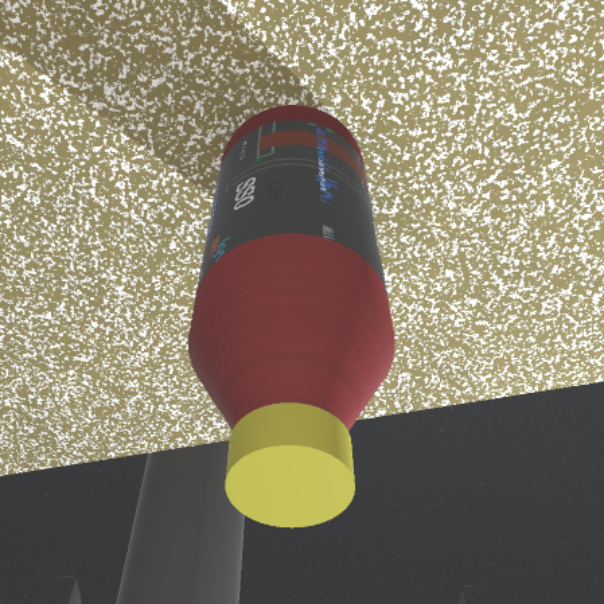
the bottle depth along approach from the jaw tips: 3.0 inches
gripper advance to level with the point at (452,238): 8.1 inches
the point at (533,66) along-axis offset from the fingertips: 7.7 inches
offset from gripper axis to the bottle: 0.2 inches right, 0.3 inches up
